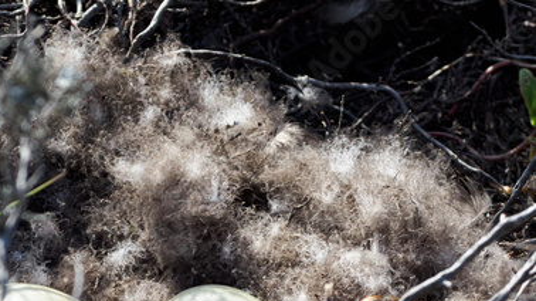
> What's the distance to the twig at (343, 85) from the camera position?
about 562 millimeters
> Which has the lower depth value, the spot at (478, 36) or the spot at (342, 165)?
the spot at (342, 165)
> How far from the camera would you say the spot at (31, 226) is?
about 493 millimeters
